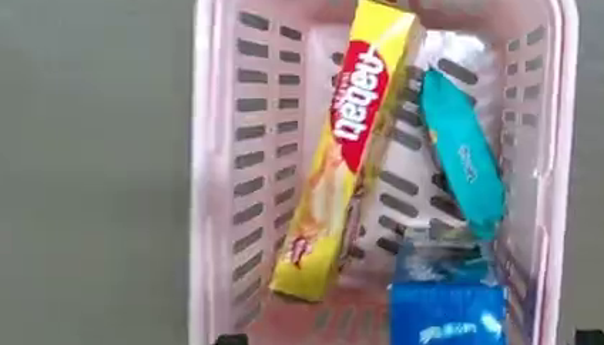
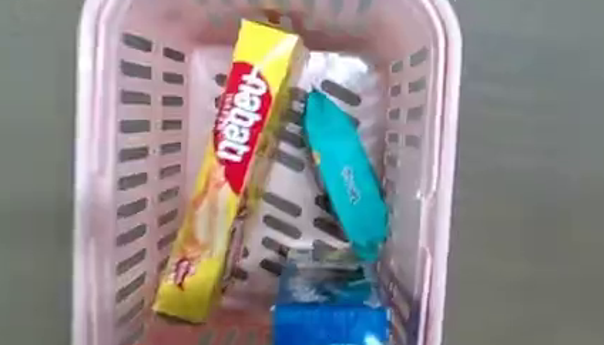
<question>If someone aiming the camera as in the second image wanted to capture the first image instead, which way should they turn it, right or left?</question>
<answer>Left.</answer>
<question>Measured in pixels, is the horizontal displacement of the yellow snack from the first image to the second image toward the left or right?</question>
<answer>Left.</answer>
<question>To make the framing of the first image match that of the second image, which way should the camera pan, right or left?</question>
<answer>Right.</answer>
